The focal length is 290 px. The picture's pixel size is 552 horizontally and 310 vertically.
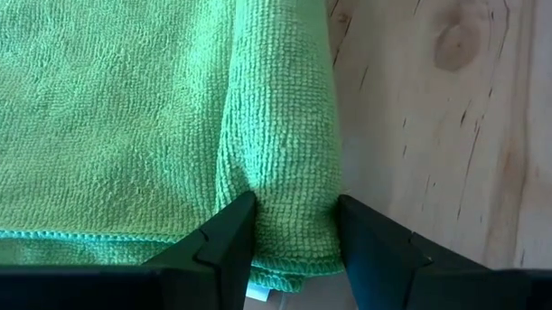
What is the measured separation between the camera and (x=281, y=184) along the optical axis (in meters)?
0.100

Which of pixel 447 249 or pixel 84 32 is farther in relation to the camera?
pixel 84 32

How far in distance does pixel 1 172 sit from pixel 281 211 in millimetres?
142

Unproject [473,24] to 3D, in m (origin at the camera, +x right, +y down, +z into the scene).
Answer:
(0.087, -0.057, 0.129)

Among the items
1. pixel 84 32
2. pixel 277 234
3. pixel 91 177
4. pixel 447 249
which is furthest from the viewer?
pixel 84 32

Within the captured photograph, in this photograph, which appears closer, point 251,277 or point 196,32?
point 251,277

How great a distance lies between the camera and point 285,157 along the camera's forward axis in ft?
0.331

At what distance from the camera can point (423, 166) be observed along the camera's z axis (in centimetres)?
11.7

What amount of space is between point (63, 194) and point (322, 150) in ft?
0.386

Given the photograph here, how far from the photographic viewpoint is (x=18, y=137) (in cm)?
14.6

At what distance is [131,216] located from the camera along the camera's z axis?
0.123 metres

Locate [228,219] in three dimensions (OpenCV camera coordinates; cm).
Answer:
(-1.3, 1.8, 8.2)

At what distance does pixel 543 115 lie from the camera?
0.116 metres

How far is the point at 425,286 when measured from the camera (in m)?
0.056

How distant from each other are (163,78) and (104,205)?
0.066 m

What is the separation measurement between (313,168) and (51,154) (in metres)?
0.128

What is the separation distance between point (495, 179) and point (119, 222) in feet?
0.500

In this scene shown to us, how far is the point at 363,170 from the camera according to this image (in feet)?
0.393

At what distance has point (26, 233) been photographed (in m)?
0.126

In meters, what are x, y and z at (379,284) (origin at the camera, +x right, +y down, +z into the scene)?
(0.026, 0.032, 0.072)

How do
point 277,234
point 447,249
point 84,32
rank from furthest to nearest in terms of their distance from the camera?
point 84,32
point 277,234
point 447,249

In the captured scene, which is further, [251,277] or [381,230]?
[251,277]
